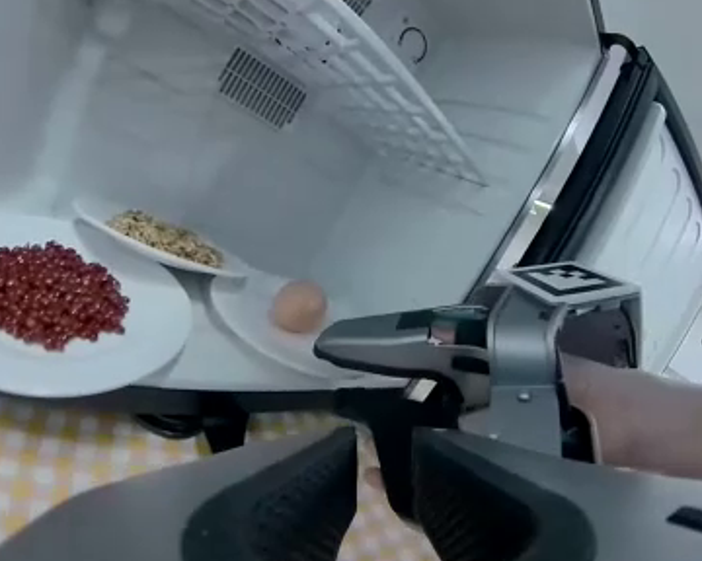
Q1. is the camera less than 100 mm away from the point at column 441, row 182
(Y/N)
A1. N

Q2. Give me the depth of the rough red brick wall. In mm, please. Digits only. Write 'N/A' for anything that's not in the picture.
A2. N/A

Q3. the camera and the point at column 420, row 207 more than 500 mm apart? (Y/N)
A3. N

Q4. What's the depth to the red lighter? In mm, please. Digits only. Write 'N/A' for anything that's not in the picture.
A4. N/A

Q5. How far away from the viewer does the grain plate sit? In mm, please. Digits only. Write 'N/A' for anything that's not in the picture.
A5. 214

